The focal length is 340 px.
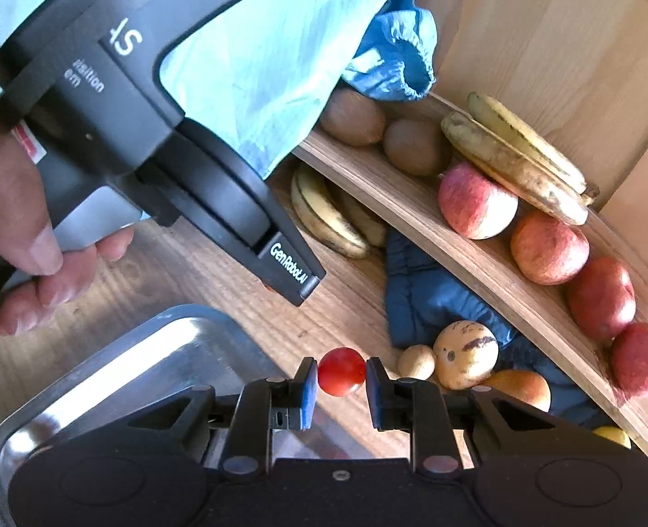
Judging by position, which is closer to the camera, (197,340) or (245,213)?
(245,213)

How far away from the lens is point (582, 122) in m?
0.222

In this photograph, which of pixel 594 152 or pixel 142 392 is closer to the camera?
pixel 142 392

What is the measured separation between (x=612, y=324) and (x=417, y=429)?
245 mm

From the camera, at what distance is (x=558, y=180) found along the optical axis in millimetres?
192

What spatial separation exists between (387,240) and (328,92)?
140 millimetres

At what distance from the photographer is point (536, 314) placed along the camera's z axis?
8.83 inches

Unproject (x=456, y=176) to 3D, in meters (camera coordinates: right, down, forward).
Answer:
(0.096, -0.066, 0.232)

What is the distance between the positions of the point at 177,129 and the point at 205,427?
7.4cm

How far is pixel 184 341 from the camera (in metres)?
0.206

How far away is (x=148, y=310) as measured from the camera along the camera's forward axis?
8.48 inches

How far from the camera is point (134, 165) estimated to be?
0.072m

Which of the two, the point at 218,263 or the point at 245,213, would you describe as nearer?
the point at 245,213

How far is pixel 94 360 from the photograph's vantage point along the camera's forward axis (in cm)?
16.5

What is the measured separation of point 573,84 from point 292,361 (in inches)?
13.18

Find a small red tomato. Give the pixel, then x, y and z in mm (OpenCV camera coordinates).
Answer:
(342, 371), at (7, 43, 130)

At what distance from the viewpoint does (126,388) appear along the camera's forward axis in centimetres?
17.5

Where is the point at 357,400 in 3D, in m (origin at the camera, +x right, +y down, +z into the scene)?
(0.022, 0.092, 0.216)
